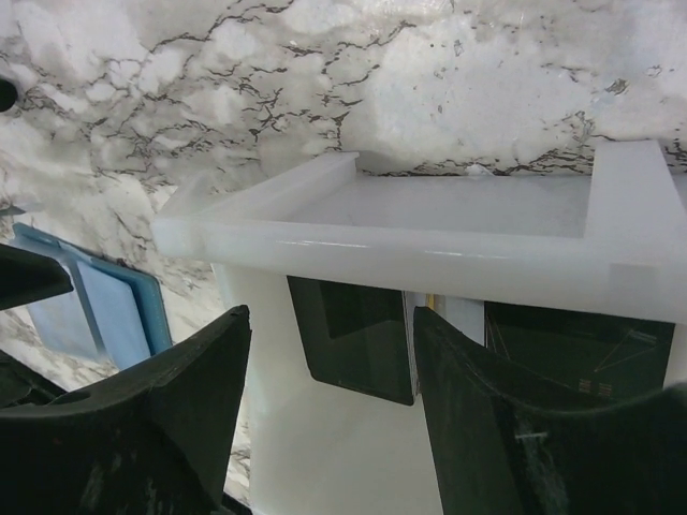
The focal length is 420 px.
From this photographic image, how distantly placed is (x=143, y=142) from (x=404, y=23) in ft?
0.49

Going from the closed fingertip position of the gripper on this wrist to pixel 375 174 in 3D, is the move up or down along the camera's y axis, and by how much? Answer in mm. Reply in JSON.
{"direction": "up", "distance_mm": 52}

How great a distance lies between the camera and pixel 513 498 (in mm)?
63

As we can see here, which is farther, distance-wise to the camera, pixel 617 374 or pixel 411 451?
pixel 411 451

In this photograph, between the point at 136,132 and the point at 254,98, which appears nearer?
the point at 254,98

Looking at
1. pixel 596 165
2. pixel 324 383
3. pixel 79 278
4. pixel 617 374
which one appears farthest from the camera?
pixel 79 278

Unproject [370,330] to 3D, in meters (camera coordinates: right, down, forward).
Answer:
(0.010, 0.029, 0.173)

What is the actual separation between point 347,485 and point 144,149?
186mm

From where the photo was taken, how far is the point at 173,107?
19.4 cm

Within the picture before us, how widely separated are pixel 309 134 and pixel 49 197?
0.731ft

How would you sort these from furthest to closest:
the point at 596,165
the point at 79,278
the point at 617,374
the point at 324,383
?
the point at 79,278 > the point at 324,383 > the point at 617,374 > the point at 596,165

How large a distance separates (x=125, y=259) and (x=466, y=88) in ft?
0.77

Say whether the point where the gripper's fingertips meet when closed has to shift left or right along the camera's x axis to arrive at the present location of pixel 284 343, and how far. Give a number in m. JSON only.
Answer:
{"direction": "left", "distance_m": 0.022}

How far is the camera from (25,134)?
265 mm

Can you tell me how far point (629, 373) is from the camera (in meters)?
0.13

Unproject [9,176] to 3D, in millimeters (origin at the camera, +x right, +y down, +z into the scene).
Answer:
(-243, -61, 299)

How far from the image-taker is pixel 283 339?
0.614 feet

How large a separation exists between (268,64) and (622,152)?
0.406 feet

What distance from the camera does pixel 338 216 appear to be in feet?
0.40

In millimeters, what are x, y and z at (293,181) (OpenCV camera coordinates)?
(-17, -25, 133)

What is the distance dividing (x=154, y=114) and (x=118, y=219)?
84 millimetres

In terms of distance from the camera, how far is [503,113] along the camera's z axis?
0.13m

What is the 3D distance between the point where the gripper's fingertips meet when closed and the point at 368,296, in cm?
2.2

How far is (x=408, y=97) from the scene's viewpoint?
0.14 m

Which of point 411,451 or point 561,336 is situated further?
point 411,451

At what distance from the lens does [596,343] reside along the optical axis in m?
0.14

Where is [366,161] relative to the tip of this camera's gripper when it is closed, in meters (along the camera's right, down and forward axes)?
(0.013, -0.057, 0.010)
